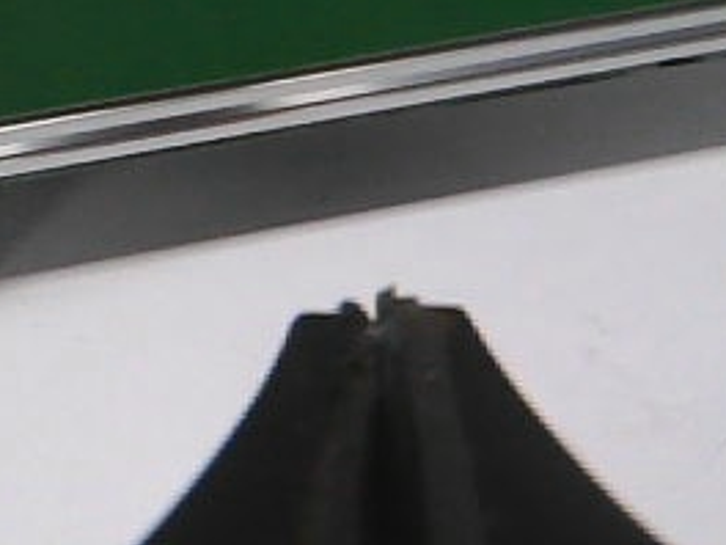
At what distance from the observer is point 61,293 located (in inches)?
15.01

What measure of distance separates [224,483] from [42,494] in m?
0.28

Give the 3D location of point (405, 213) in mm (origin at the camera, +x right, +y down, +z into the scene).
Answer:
(12, -17, 393)

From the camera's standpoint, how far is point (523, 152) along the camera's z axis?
1.325ft

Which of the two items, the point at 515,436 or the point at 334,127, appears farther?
the point at 334,127

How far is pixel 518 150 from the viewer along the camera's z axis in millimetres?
404

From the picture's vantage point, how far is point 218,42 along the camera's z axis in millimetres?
337

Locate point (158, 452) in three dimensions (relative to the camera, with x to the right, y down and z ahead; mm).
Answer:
(-53, 46, 358)

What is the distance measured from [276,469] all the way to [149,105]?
0.815 ft

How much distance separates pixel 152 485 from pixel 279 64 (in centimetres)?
11.2

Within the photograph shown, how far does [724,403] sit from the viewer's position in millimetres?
364

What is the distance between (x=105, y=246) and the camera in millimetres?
389

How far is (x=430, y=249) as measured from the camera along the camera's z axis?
38.8cm

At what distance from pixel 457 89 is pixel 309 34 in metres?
0.04

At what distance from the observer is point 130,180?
0.40m

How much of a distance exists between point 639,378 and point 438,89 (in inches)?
3.74

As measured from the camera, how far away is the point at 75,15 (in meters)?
0.34

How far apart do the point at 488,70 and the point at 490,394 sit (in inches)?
9.83

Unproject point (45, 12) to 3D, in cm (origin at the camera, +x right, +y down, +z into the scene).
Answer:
(-8.2, -6.7, 34.2)
